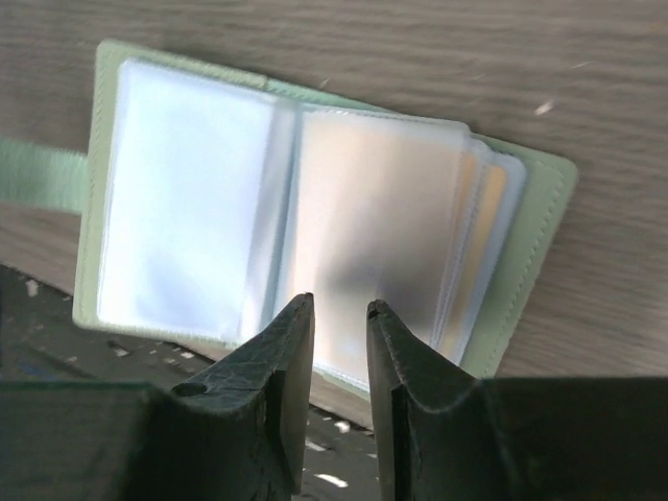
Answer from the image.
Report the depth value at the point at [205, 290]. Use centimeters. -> Looking through the camera, the point at [205, 290] is about 17.0 centimeters away.
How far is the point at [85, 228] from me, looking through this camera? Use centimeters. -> Relative to the camera, the point at [85, 228] sits at a depth of 16.8 centimeters.
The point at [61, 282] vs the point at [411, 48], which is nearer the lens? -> Comparing the point at [61, 282] and the point at [411, 48], the smaller distance from the camera belongs to the point at [411, 48].
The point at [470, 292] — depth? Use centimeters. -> Relative to the camera, the point at [470, 292] sits at a depth of 14.0 centimeters.
